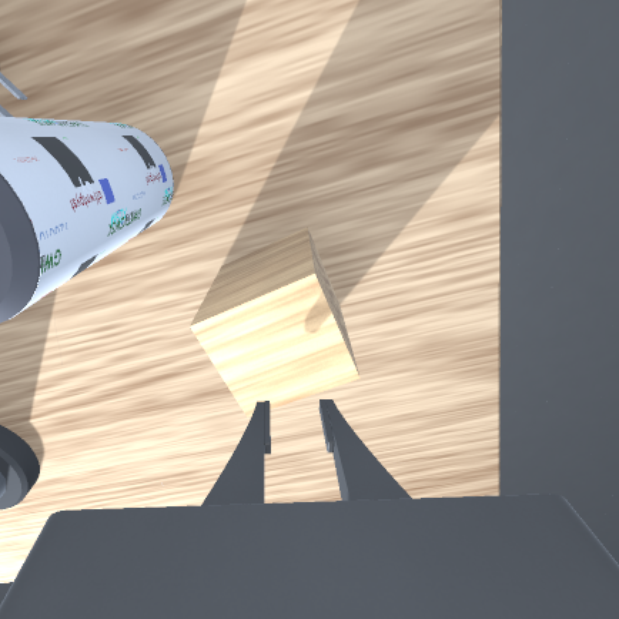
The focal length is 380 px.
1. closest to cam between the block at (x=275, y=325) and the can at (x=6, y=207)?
The can is closer.
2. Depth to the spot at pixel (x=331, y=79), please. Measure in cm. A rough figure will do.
The depth is 20 centimeters.
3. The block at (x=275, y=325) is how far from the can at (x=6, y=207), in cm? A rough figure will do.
Approximately 10 centimeters.
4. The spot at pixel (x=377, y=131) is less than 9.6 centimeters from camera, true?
No.
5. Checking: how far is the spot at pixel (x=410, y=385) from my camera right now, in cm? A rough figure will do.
It's roughly 27 centimeters from the lens.
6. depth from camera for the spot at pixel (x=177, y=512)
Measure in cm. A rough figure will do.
Maybe 9 centimeters.
